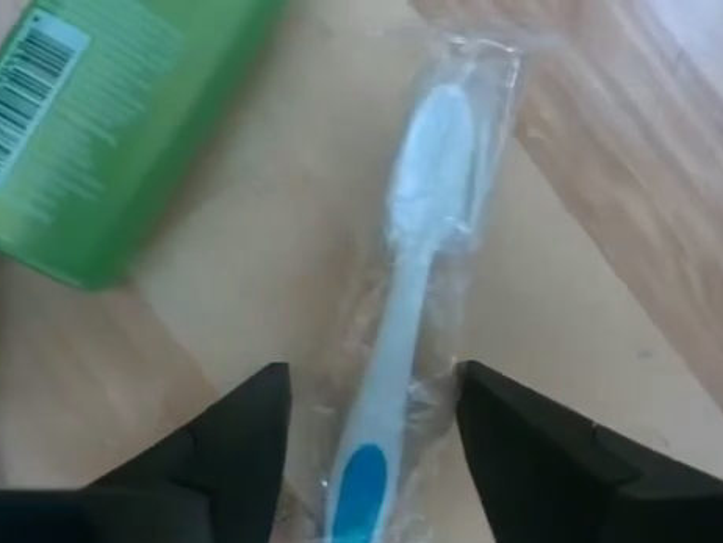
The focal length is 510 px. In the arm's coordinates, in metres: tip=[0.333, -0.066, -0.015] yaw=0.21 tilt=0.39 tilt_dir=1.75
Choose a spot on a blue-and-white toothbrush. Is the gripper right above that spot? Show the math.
Blue-and-white toothbrush: pixel (429, 190)
Where the gripper would land: (378, 373)
Gap right in the image ≈ 0.009 m
Gap up in the image ≈ 0.036 m
Image right, in the arm's axes = (cos(yaw), sin(yaw)) = (cos(0.21), sin(0.21)) = (0.978, 0.208)
Image up, in the arm's axes = (-sin(yaw), cos(yaw)) = (-0.208, 0.978)
Move = gap right × image right + gap up × image up = 0.009 × (0.978, 0.208) + 0.036 × (-0.208, 0.978) = (0.001, 0.037) m
New position = tip + move = (0.333, -0.066) + (0.001, 0.037) = (0.334, -0.029) m
Distance to move = √(0.001² + 0.037²) = 0.037 m
Lined up (within 0.02 m)? 0.037 ≥ 0.02, so no
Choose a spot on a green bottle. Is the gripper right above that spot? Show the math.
Green bottle: pixel (53, 169)
Where the gripper would land: (378, 373)
Gap right in the image ≈ -0.057 m
Gap up in the image ≈ 0.038 m
Image right, in the arm's axes = (cos(yaw), sin(yaw)) = (cos(0.21), sin(0.21)) = (0.978, 0.208)
Image up, in the arm's axes = (-sin(yaw), cos(yaw)) = (-0.208, 0.978)
Move = gap right × image right + gap up × image up = -0.057 × (0.978, 0.208) + 0.038 × (-0.208, 0.978) = (-0.064, 0.025) m
New position = tip + move = (0.333, -0.066) + (-0.064, 0.025) = (0.269, -0.041) m
Distance to move = √((-0.064)² + 0.025²) = 0.069 m
Lined up (within 0.02 m)? 0.069 ≥ 0.02, so no
